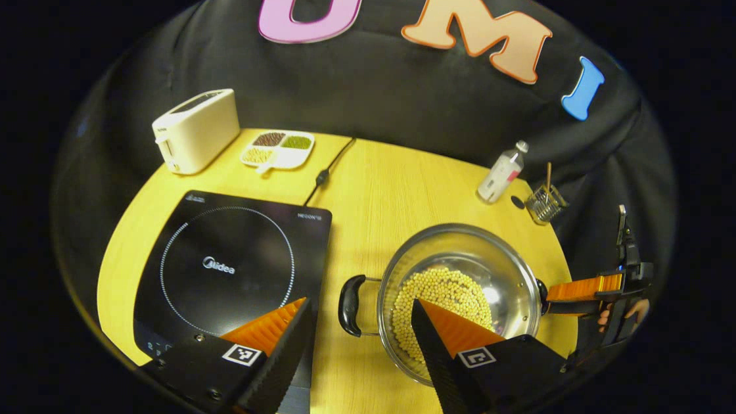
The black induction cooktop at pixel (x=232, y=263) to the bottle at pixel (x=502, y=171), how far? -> 52 centimetres
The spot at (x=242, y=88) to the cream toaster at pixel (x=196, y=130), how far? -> 23 centimetres
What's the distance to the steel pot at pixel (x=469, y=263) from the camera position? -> 31 centimetres
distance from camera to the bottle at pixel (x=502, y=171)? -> 39 centimetres
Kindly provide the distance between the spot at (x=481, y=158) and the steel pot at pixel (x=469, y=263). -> 41 centimetres
